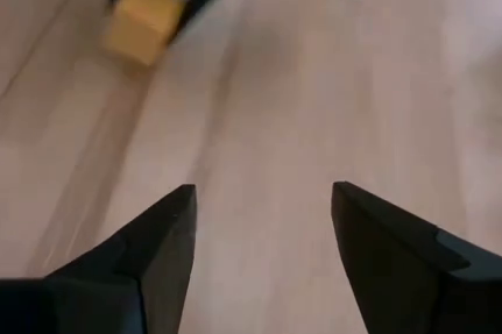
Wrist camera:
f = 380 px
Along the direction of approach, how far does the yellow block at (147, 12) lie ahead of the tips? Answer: About 11.2 centimetres
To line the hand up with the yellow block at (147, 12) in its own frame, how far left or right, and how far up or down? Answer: 5.2 centimetres left, 4.7 centimetres up
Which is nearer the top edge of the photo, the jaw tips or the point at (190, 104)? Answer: The point at (190, 104)
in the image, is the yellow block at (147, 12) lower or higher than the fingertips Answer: Higher
